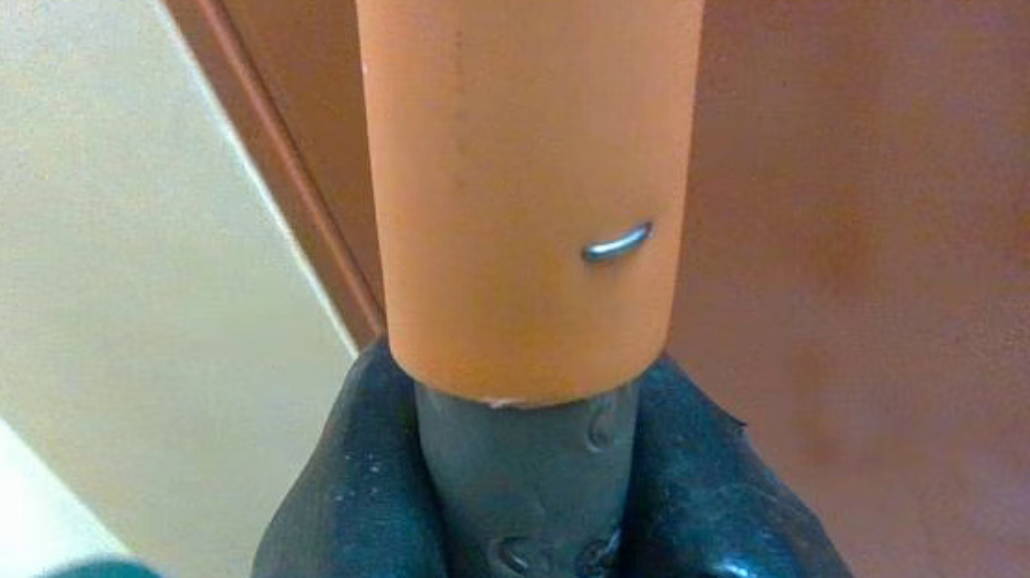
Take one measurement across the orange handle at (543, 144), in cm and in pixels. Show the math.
Physical size ≈ 2.4 cm
Endpoints: (370, 144), (688, 144)
Size in the image = 688 − 370 = 318 px
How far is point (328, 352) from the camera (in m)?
0.655
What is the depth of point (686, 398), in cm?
7.2
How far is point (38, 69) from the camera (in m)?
0.540
